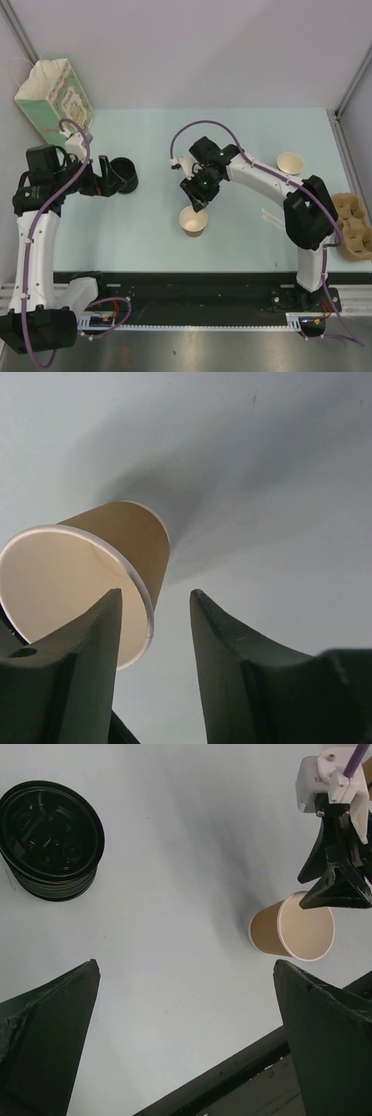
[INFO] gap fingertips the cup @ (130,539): 3.1 centimetres
